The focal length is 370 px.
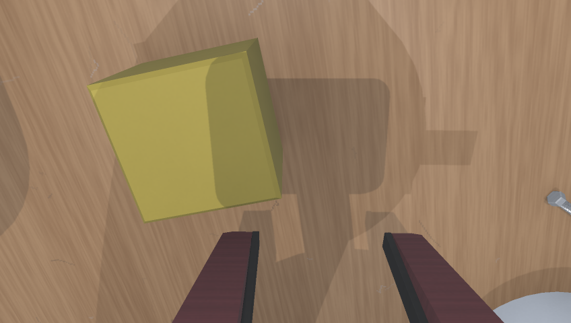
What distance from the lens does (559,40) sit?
4.22 inches

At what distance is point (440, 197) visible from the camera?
5.01 inches

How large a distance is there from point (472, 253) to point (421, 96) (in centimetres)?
6.4

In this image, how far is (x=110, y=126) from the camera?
0.265 feet

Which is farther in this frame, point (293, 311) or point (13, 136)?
point (293, 311)

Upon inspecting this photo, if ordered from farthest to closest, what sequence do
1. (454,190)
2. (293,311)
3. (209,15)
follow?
(293,311), (454,190), (209,15)

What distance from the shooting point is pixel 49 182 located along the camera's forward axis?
12.5 centimetres

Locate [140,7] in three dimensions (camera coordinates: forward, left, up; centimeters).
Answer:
(10.4, 4.1, 4.3)

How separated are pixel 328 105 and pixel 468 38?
0.044m

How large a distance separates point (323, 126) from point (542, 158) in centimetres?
7.3

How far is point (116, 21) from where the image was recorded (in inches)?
4.14

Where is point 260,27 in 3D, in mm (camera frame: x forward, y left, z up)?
(106, 7, 38)

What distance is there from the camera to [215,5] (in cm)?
10.4

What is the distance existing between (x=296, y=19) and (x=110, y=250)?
0.105 metres

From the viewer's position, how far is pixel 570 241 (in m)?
0.134

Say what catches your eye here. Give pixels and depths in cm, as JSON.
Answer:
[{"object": "block", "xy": [194, 131], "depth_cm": 8.1}, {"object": "bolt", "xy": [559, 200], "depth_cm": 12.2}]

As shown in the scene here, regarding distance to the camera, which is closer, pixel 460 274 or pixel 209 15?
pixel 209 15

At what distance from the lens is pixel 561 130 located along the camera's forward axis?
118mm
